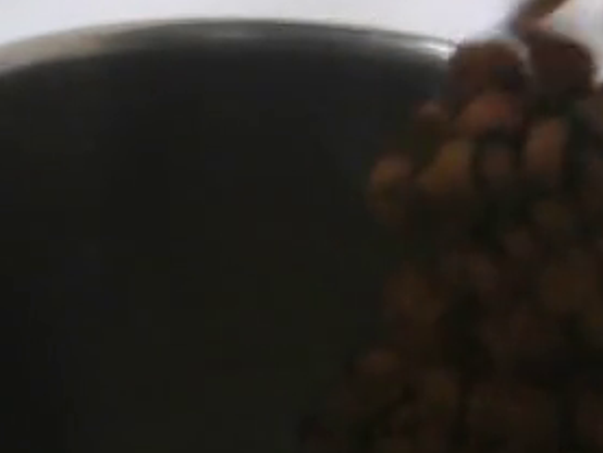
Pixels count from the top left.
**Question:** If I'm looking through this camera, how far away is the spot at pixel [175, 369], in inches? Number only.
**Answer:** 5.0

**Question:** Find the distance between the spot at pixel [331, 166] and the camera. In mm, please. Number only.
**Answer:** 118

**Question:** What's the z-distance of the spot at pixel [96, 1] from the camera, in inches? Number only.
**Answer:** 16.3

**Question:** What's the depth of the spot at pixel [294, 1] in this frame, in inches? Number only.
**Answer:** 16.6

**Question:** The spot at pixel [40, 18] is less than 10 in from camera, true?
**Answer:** no

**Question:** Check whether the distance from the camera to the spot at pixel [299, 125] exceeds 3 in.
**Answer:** yes

